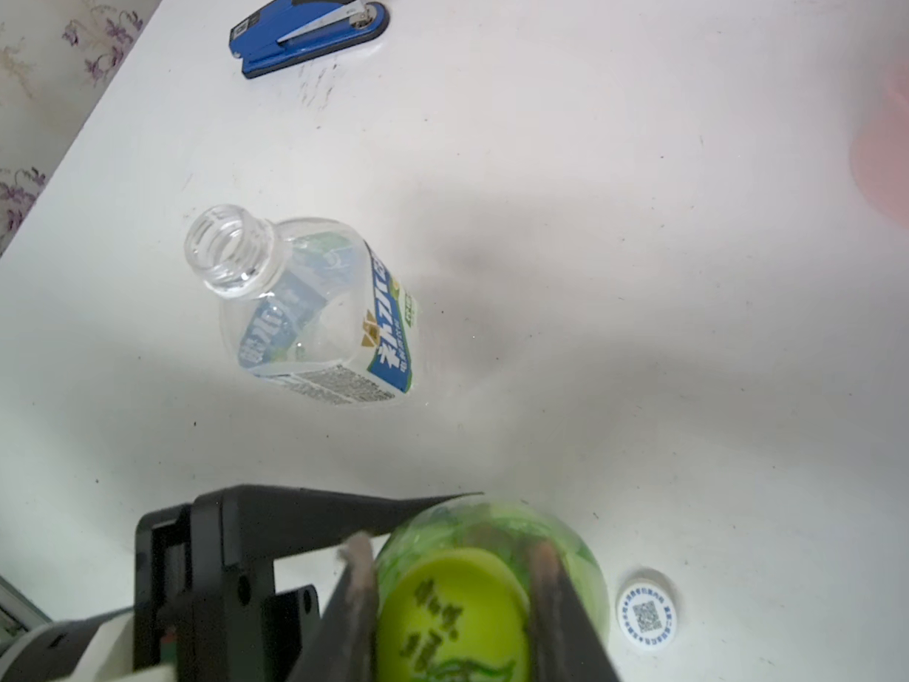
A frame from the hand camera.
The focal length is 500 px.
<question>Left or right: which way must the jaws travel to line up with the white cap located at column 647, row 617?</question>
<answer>right</answer>
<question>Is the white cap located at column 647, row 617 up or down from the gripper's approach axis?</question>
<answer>down</answer>
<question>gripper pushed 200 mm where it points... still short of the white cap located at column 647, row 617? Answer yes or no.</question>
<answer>no</answer>
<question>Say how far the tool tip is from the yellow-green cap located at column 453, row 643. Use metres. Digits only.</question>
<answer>0.015</answer>
